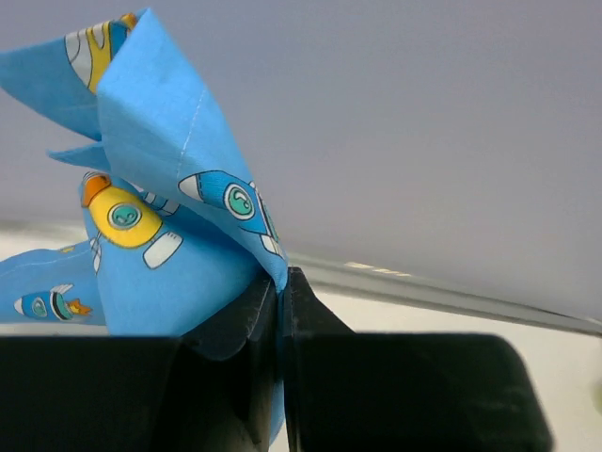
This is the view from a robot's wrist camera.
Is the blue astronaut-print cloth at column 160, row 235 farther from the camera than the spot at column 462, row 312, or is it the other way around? spot at column 462, row 312
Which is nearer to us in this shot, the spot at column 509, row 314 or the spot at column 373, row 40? spot at column 373, row 40
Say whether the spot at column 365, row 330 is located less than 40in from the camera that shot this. Yes
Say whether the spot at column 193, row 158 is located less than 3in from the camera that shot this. No
